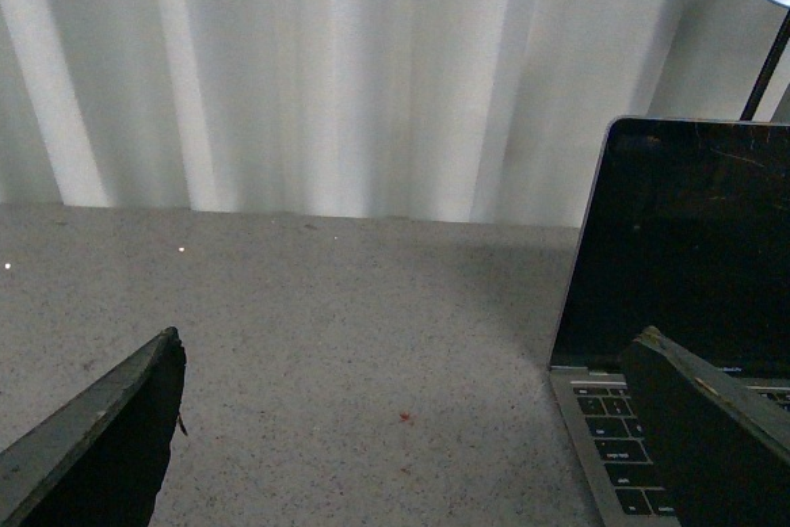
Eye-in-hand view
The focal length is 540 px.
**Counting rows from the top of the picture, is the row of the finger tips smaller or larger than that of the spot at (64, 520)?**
smaller

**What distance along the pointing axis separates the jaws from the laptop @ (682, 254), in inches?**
9.6

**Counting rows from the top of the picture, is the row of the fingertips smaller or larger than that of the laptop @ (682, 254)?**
larger

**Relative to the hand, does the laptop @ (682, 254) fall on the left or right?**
right

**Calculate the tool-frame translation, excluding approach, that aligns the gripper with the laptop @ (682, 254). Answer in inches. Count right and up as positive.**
8.7, -5.2

